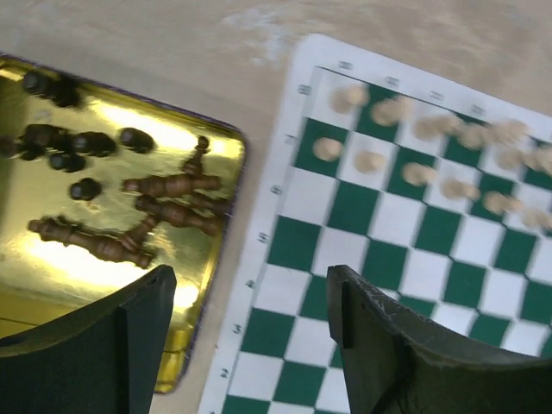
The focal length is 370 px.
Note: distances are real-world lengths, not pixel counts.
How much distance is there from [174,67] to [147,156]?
6.4cm

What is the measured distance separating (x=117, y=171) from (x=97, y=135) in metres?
0.027

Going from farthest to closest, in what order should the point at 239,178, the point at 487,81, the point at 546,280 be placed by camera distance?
the point at 546,280, the point at 487,81, the point at 239,178

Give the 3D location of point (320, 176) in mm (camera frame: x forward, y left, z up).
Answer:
(277, -33, 23)

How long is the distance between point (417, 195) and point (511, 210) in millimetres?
84

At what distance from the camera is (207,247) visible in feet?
0.883

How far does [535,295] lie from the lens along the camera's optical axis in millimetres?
314

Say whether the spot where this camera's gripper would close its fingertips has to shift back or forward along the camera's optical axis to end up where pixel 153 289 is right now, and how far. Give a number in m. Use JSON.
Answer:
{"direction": "back", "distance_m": 0.033}

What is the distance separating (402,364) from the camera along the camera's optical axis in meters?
0.069

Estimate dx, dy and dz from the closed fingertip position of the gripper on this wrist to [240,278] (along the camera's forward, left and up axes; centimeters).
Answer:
(13.0, 1.9, -2.7)

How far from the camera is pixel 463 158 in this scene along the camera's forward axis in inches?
11.44

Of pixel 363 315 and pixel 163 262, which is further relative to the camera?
pixel 163 262

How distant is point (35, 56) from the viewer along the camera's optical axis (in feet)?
0.796

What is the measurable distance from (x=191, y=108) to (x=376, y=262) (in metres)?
0.181

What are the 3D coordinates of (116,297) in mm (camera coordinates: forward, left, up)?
(104, 45, -26)

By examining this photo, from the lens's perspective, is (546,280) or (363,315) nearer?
(363,315)

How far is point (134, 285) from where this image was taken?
0.116 meters

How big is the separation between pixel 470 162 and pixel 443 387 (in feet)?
0.911

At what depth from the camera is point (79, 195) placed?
0.239 m

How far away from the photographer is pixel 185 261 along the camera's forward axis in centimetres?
26.8

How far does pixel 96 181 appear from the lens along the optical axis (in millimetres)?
250

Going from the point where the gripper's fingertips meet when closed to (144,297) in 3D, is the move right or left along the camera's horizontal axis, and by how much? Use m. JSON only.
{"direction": "left", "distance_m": 0.030}

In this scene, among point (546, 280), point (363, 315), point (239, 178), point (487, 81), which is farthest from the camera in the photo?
point (546, 280)

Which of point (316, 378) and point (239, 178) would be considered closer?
point (239, 178)

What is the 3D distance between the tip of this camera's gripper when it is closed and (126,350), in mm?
62

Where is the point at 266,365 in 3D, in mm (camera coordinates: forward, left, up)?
(289, 7, -124)

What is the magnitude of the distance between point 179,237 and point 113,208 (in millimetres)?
50
